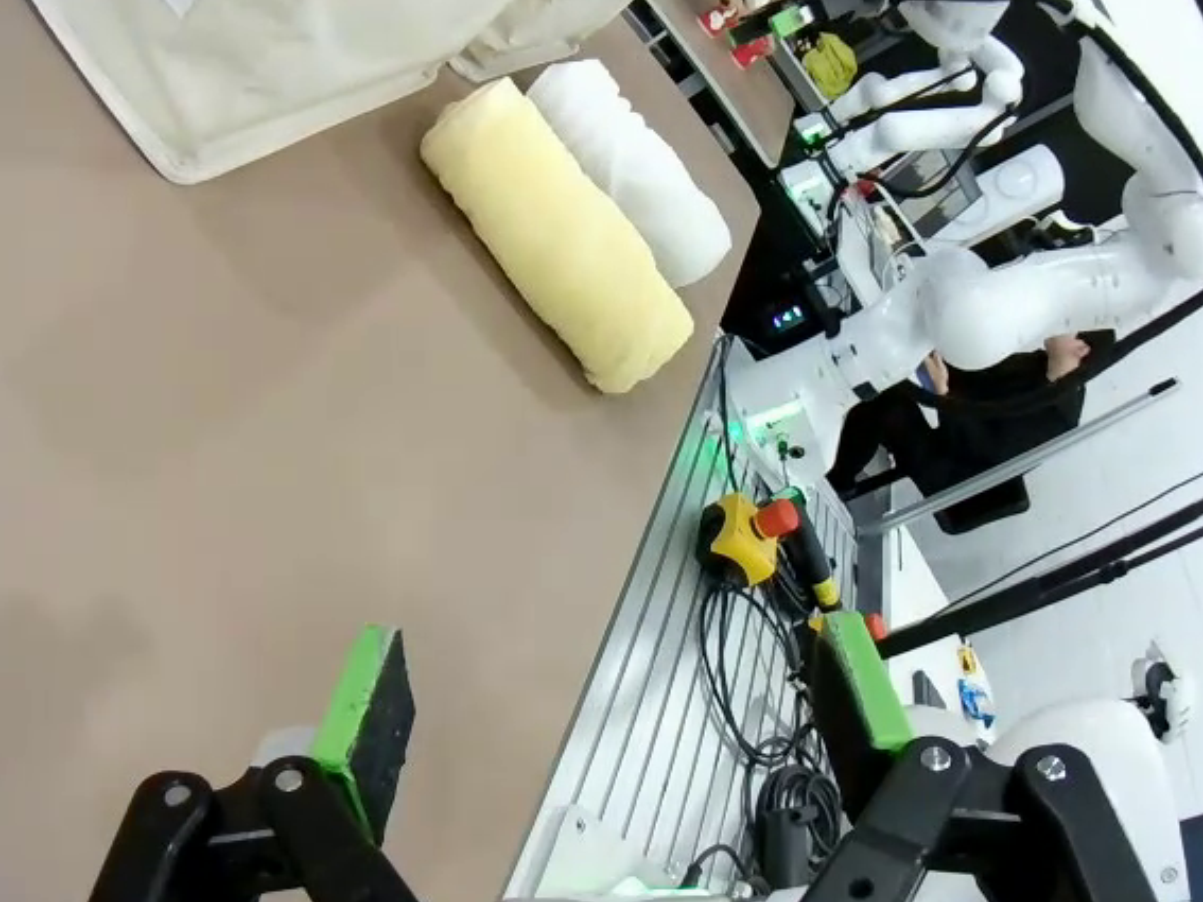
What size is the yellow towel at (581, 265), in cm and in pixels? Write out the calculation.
True size ≈ 21.2 cm
Edge pixels: (453, 104), (661, 366)
Apparent size = √((661 - 453)² + (366 - 104)²) = 335 px
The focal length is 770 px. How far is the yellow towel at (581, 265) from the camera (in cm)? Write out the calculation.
Depth = focal length × true size / apparent size = 770 × 21.2 / 335 = 48.7 cm
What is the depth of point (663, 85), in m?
0.98
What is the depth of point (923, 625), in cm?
71.7
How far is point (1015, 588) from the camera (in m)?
0.67
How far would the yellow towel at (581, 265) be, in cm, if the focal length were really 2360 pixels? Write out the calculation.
Depth = focal length × true size / apparent size = 2360 × 21.2 / 335 = 149.3 cm
